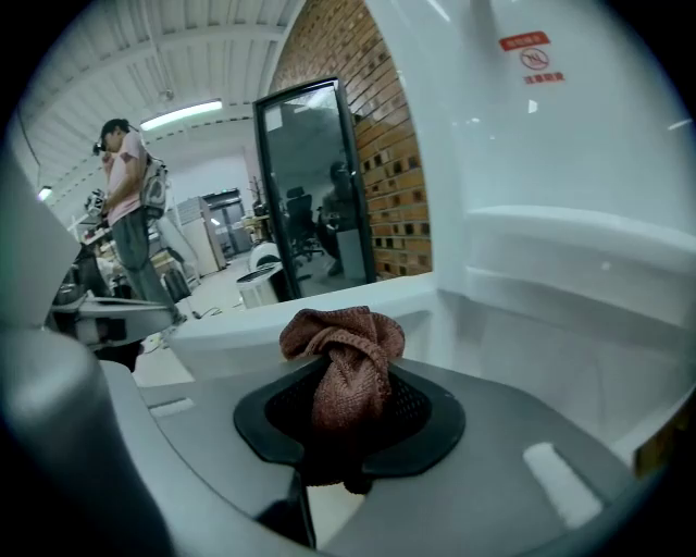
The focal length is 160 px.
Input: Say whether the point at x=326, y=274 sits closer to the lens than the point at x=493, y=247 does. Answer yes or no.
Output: no
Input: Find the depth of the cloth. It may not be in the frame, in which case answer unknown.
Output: 3.6in
